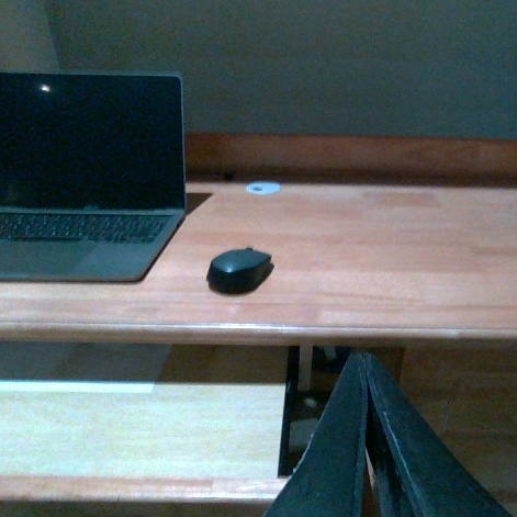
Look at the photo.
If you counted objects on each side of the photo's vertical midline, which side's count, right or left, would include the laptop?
left
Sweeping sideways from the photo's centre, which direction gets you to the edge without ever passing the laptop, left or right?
right
